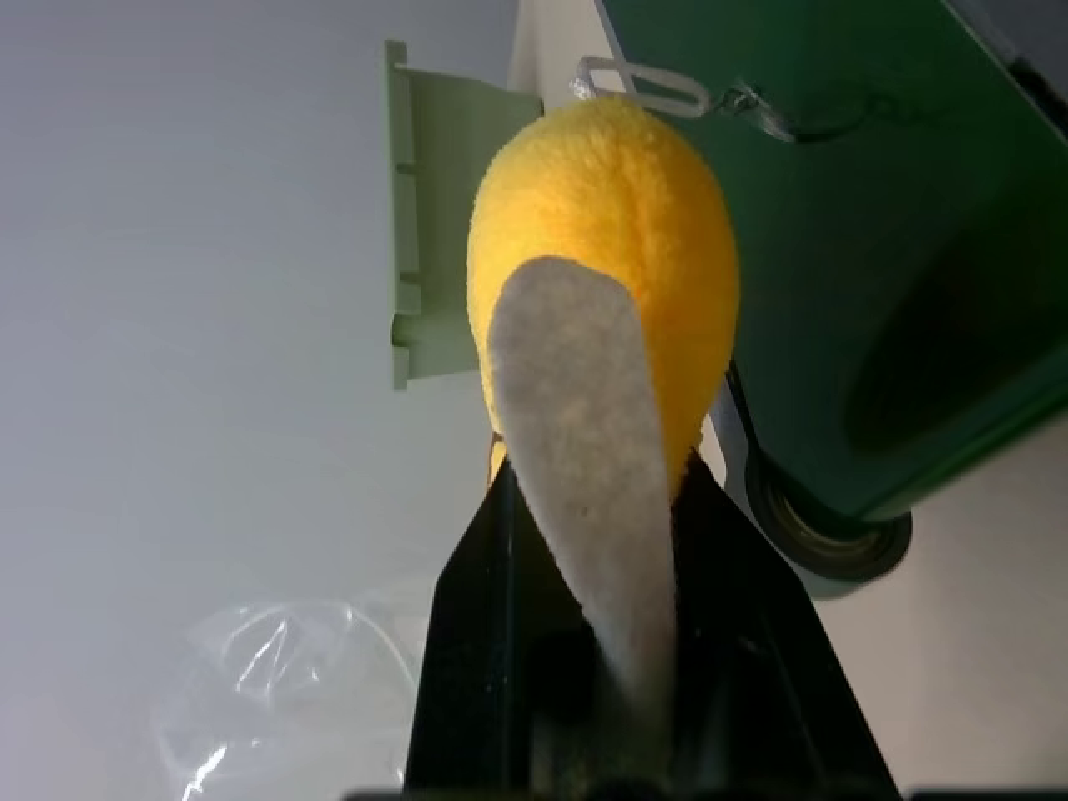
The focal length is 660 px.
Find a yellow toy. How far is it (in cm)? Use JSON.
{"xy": [603, 266], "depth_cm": 6.7}
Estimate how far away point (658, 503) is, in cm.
5.9
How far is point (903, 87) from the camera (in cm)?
10.0
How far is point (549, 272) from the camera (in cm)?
6.4
